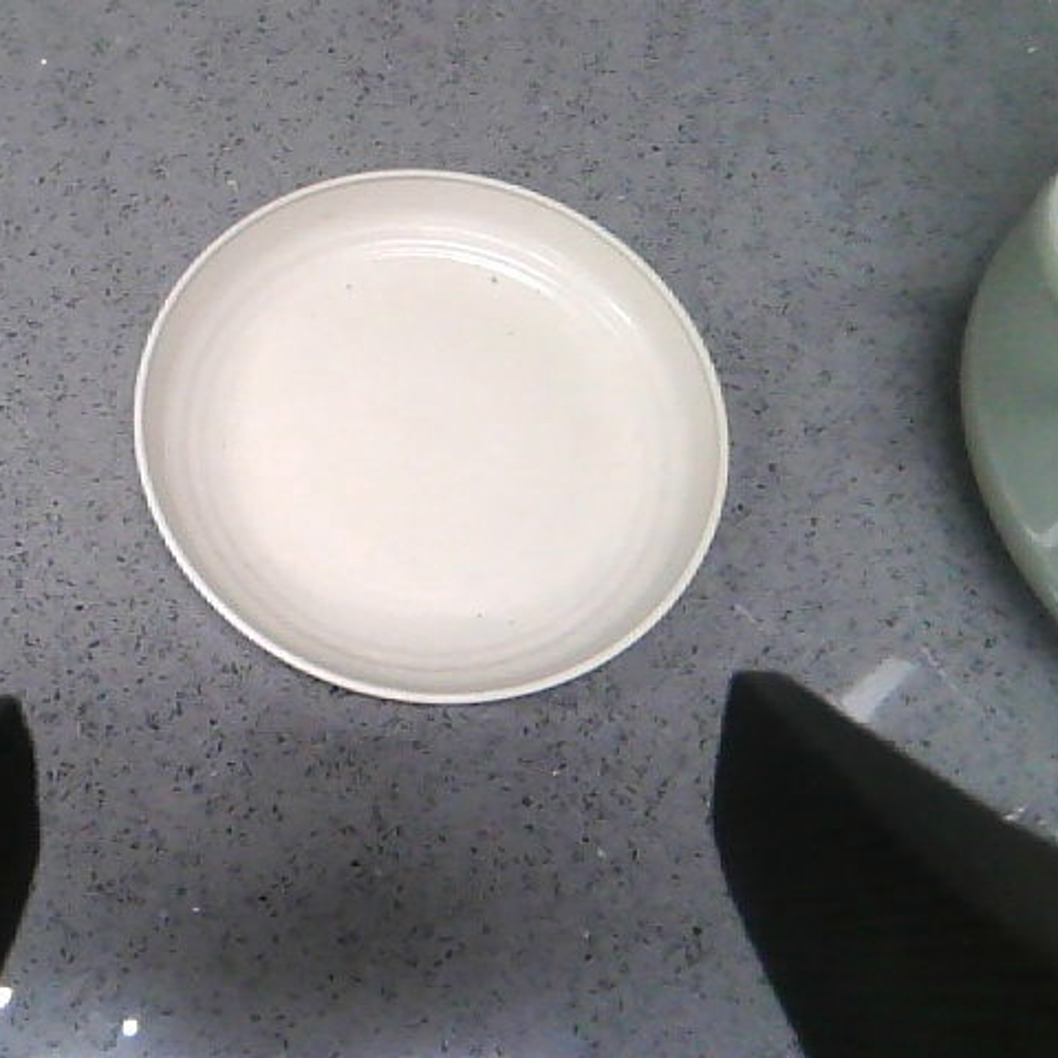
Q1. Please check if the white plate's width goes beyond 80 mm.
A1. yep

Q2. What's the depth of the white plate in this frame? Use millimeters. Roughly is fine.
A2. 380

